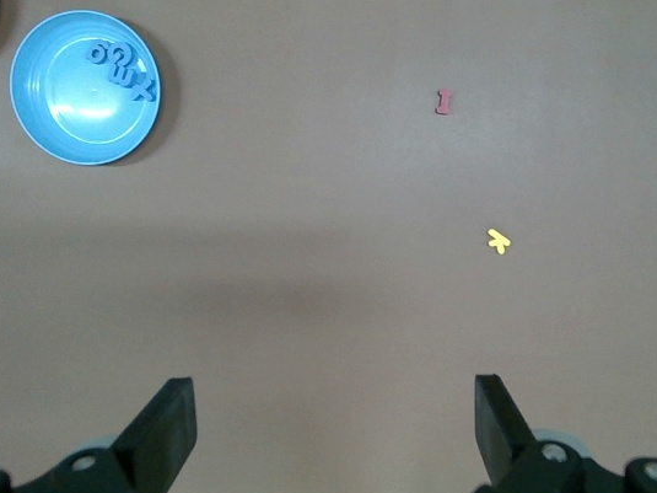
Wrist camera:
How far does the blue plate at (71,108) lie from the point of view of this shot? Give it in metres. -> 0.641
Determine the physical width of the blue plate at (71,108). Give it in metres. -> 0.196
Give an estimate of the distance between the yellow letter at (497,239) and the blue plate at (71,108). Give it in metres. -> 0.607
